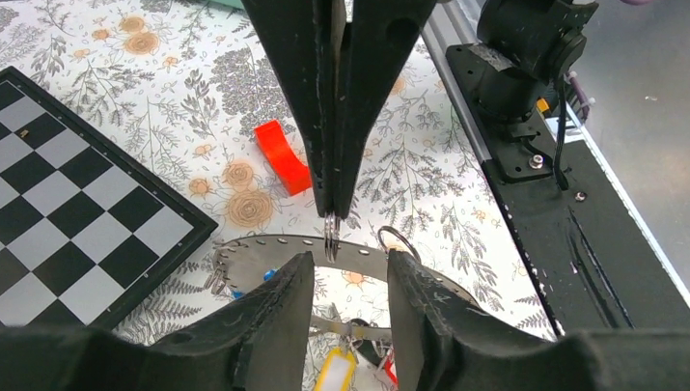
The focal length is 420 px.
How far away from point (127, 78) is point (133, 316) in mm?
282

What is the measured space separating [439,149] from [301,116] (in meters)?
0.338

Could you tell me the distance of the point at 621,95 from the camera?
0.480 m

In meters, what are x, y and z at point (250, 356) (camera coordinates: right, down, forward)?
(-0.014, 0.024, 0.062)

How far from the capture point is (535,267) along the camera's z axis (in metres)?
0.364

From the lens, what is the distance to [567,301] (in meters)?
0.348

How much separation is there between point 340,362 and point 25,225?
11.41 inches

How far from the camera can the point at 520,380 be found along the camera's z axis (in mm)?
37

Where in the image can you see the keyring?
(262, 250)

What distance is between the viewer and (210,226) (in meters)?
0.358

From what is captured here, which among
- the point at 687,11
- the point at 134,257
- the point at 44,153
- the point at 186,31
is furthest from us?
the point at 687,11

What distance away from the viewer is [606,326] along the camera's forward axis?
337 millimetres

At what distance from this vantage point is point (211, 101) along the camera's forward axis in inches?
18.23

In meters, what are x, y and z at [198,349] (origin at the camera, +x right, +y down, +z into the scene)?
(-0.022, 0.023, 0.062)

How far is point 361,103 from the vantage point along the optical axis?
111 mm

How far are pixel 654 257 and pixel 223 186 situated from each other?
0.408 meters

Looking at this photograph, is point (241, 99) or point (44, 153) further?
point (241, 99)

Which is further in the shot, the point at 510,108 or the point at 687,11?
the point at 687,11
